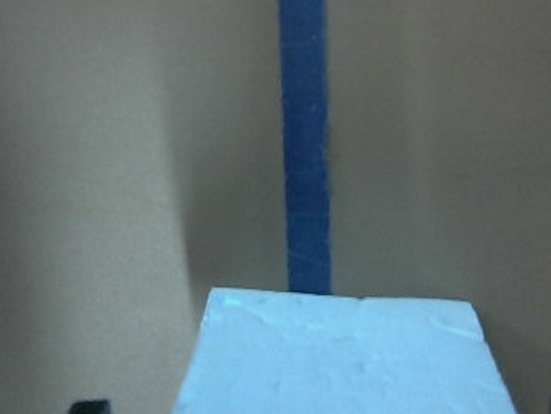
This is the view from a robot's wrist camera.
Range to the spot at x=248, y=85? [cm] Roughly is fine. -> 16 centimetres.
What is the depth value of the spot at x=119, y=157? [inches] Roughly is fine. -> 7 inches.
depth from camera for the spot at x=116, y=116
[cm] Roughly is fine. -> 16 centimetres.
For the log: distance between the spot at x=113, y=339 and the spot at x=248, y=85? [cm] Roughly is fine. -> 7 centimetres.
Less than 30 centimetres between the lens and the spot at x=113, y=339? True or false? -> True.
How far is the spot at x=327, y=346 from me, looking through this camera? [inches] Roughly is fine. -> 6 inches.
